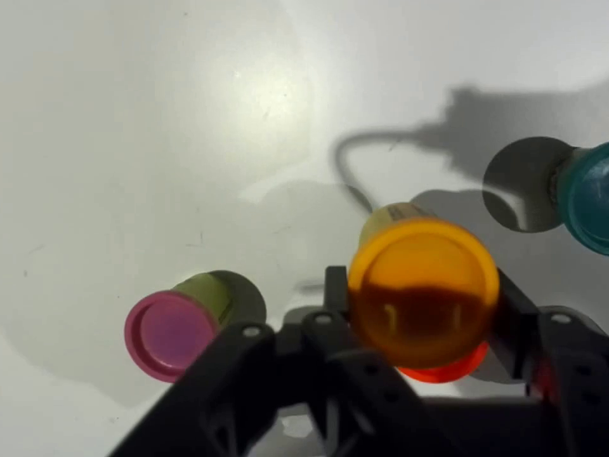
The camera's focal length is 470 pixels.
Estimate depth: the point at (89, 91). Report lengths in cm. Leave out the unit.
28.4
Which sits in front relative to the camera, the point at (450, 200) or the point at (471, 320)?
point at (471, 320)
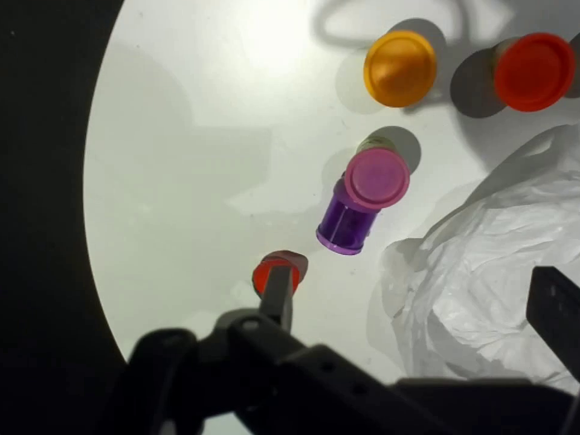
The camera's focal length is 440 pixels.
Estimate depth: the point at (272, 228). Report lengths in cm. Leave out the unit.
44.3
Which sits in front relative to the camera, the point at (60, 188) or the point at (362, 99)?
point at (362, 99)
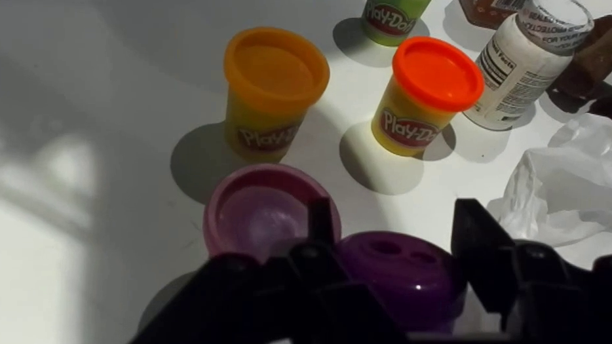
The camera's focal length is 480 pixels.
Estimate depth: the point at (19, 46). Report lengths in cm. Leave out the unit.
26.2
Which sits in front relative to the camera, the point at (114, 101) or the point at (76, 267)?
point at (76, 267)
